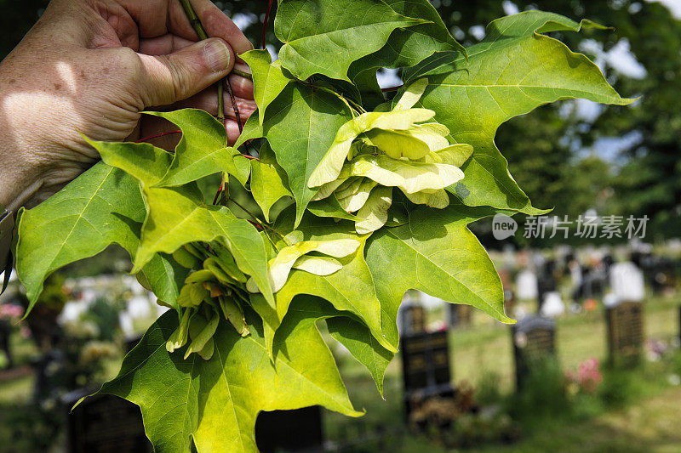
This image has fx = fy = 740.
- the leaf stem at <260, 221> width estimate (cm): 0.2
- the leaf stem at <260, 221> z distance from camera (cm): 38.5
